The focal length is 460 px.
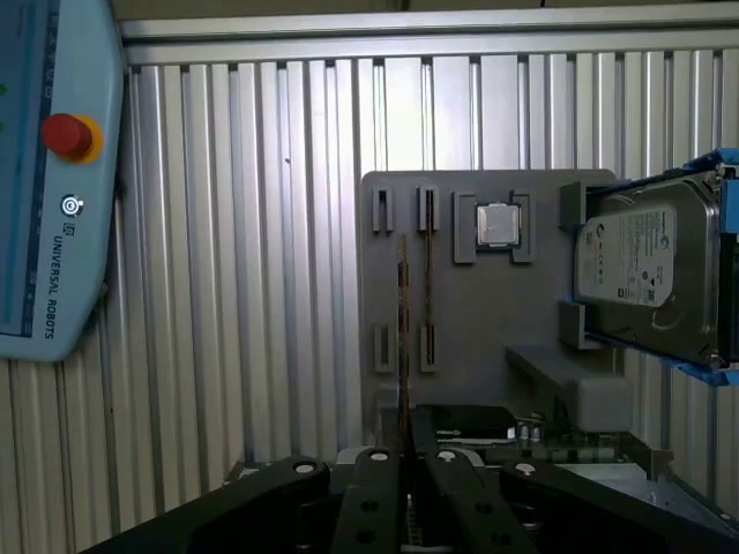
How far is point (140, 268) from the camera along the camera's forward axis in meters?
0.378

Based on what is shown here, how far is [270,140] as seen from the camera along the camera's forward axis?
373 millimetres

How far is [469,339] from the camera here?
0.374m

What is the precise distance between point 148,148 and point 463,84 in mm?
264

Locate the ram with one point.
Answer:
(404, 346)

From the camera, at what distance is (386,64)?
14.54 inches

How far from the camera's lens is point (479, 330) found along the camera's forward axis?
373 mm

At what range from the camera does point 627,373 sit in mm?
383

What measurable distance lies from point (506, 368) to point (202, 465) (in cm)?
26.9

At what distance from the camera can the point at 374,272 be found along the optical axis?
372mm

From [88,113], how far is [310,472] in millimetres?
345

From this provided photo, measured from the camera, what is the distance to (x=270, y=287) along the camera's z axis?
379 mm

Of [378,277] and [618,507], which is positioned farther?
[378,277]

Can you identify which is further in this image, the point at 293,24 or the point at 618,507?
the point at 293,24

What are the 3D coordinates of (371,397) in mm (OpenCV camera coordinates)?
(1, 96, 380)

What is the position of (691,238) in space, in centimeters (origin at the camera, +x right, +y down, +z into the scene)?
(16.9, -2.3, 23.8)

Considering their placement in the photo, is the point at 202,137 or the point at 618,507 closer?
the point at 618,507

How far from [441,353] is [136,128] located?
0.312m

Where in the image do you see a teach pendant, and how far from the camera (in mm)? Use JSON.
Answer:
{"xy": [47, 172], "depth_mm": 338}
